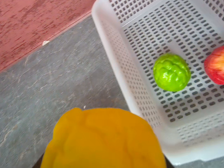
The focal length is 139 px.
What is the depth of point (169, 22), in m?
0.350
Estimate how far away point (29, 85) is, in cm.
53.1
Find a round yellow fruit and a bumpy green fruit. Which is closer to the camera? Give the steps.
Round yellow fruit: at (103, 151), depth ≈ 6.7 cm
Bumpy green fruit: at (171, 72), depth ≈ 25.5 cm
Compare the depths: 6.7 < 25.5
Closer: round yellow fruit
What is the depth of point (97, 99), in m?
0.390
